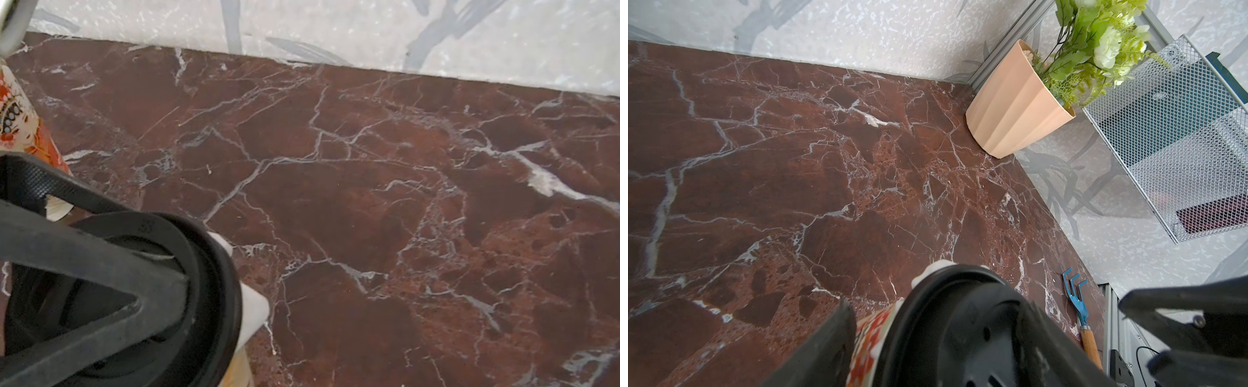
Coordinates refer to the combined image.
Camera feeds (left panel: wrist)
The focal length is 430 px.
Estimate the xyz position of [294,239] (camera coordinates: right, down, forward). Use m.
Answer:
(-0.017, 0.037, 0.369)

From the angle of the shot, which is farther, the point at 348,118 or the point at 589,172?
the point at 348,118

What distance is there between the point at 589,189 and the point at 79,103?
1.665 feet

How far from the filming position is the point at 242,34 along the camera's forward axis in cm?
52.7

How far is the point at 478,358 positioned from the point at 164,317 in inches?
9.61

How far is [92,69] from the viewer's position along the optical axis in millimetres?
526

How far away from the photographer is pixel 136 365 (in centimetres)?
13.2

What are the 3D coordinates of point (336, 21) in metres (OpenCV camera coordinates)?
(0.021, -0.167, 0.486)

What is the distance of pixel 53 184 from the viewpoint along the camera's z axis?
0.18 m

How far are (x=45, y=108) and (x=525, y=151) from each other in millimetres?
507

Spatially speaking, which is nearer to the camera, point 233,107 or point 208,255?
point 208,255

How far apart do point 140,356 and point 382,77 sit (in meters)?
0.40

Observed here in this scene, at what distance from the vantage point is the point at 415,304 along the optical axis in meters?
0.33

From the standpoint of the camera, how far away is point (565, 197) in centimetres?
38.1

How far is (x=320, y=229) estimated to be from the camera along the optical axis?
37.3 centimetres

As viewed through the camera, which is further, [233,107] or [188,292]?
[233,107]

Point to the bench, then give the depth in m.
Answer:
(561,308), 0.329 m

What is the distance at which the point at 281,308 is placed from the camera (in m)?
0.33
